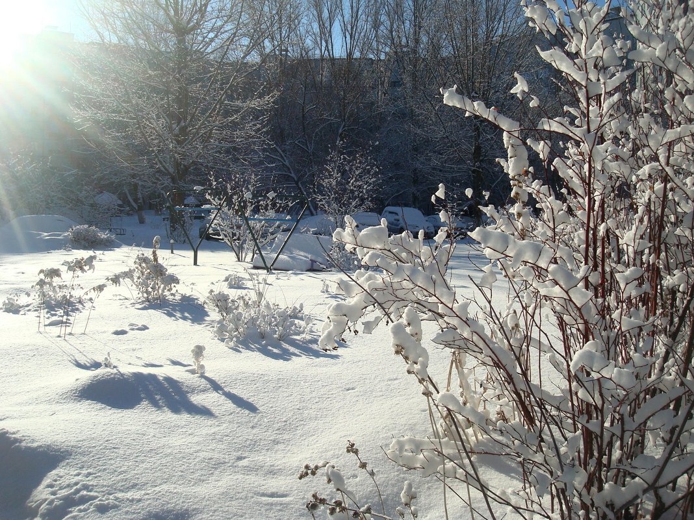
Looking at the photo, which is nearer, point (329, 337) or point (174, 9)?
point (329, 337)

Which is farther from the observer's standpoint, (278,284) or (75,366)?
(278,284)

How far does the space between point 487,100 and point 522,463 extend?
602 inches

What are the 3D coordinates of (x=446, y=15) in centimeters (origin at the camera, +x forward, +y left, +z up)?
(1520, -304, 750)

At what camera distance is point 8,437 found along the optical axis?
5.67 feet

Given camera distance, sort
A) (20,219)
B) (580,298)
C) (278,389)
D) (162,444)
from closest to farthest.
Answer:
1. (580,298)
2. (162,444)
3. (278,389)
4. (20,219)

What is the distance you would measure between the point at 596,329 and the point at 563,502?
20.4 inches

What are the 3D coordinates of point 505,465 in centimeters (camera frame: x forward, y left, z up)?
(175, -56, -73)

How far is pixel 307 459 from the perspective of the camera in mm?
1743

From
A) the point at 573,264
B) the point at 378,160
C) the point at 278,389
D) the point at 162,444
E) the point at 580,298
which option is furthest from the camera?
the point at 378,160

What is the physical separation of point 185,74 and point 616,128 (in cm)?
1441

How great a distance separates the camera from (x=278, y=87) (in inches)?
863

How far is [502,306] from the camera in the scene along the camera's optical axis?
389cm

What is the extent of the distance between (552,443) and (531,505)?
197 mm

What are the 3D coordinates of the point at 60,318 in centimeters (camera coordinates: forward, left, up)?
(380, 220, -45)

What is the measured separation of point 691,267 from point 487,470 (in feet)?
3.04

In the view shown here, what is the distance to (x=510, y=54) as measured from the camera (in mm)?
16625

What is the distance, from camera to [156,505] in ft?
4.82

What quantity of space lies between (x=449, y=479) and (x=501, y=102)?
16.2m

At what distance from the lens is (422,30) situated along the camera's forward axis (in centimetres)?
1953

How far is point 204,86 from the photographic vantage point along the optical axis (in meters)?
15.9

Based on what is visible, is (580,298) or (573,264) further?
(573,264)

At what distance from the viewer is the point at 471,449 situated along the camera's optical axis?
1.65m
